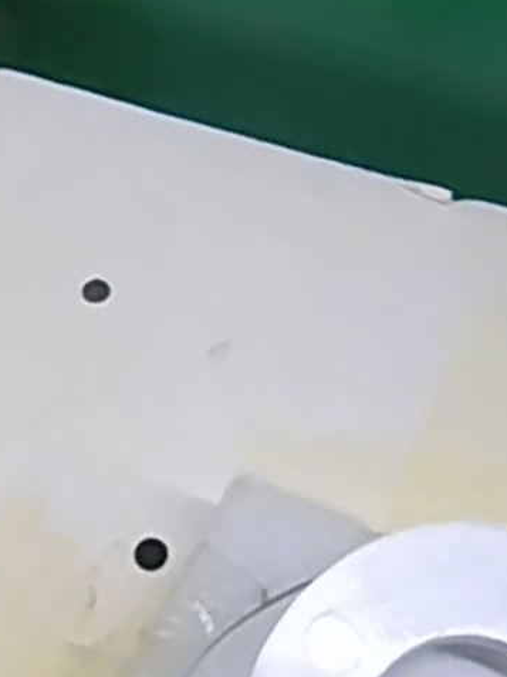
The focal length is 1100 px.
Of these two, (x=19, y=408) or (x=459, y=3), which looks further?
(x=459, y=3)

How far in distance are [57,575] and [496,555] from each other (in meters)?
0.176

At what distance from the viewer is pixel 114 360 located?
40.7 centimetres

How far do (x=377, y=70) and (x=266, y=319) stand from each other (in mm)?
1001

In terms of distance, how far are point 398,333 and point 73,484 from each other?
0.127m

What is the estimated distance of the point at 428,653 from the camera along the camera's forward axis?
228mm

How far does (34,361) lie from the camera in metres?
0.407

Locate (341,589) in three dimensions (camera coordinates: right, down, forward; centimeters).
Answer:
(1.7, 4.7, 21.6)

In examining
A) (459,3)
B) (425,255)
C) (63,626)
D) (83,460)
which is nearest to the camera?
(63,626)

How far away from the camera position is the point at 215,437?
387mm

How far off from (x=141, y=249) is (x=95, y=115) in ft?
0.244

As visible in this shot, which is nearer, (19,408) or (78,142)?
(19,408)

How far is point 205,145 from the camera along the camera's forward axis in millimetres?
453

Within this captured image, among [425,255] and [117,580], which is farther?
[425,255]

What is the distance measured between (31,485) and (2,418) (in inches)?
1.17

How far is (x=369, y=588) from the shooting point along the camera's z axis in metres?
0.216

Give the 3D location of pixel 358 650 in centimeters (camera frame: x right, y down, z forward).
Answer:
(2.0, 5.6, 21.2)

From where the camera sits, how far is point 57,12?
4.634 ft

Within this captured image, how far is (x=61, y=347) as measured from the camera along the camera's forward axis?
1.348ft

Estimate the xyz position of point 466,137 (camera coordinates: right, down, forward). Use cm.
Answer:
(26.4, -24.7, 132.6)

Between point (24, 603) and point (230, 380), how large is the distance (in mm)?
100

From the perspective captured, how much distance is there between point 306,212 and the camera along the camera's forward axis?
435 millimetres

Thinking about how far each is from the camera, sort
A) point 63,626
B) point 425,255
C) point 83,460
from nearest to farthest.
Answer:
point 63,626, point 83,460, point 425,255
